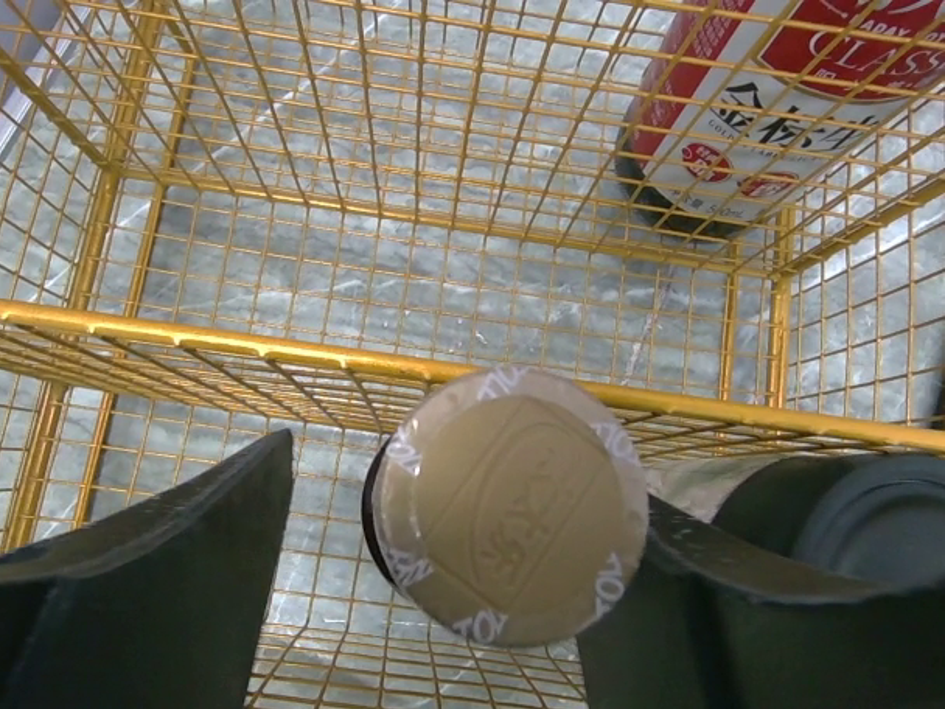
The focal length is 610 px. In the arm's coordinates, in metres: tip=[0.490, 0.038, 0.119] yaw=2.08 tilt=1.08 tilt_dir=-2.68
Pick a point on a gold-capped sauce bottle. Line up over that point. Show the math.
Gold-capped sauce bottle: pixel (707, 190)
Spot straight below the gripper: (421, 449)
Error right in the image ~ 0.086 m
Error up in the image ~ 0.082 m
Image right, in the arm's axes = (cos(yaw), sin(yaw)) = (cos(2.08), sin(2.08)) = (-0.487, 0.873)
Image up, in the arm's axes = (-sin(yaw), cos(yaw)) = (-0.873, -0.487)
Move = error right * image right + error up * image up = 0.086 * (-0.487, 0.873) + 0.082 * (-0.873, -0.487) = (-0.113, 0.035) m
New position = tip + move = (0.490, 0.038) + (-0.113, 0.035) = (0.377, 0.073) m
Length of the move = sqrt((-0.113)**2 + 0.035**2) = 0.118 m
Lined up before the move (within 0.02 m)? 0.118 >= 0.02, so no
